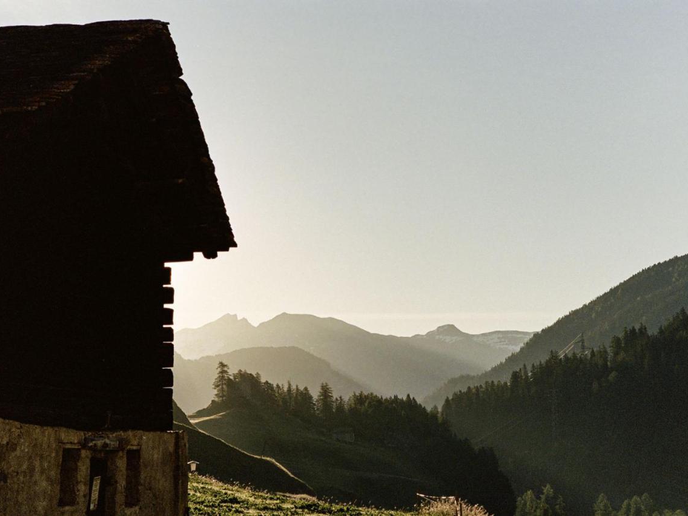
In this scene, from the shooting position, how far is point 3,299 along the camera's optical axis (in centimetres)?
882

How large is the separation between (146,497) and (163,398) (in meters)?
1.44

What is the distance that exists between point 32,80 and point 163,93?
2.27 meters

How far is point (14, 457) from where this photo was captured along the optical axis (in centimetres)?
817

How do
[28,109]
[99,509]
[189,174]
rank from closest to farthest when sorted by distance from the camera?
[28,109]
[99,509]
[189,174]

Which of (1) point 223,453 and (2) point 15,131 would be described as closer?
(2) point 15,131

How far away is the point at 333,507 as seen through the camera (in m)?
26.2

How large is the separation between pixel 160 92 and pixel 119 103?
0.69m

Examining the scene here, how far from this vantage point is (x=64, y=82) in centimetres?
850

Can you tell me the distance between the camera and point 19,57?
31.2ft

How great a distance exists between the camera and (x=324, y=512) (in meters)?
24.7

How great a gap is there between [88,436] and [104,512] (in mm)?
1097

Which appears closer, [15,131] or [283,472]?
[15,131]

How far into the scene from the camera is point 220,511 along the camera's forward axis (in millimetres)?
20711

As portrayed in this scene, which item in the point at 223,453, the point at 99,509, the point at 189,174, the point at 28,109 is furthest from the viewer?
the point at 223,453

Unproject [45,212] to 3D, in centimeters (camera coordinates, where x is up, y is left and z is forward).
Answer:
(60, 397, 937)

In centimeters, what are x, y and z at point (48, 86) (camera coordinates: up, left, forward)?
(206, 356, 845)

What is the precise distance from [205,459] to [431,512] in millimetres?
35455

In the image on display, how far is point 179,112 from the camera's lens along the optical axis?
10899mm

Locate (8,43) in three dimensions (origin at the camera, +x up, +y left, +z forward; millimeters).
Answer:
(3114, 4874, 10198)

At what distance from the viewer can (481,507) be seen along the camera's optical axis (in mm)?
30080

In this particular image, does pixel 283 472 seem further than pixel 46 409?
Yes

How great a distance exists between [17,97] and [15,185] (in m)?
1.33
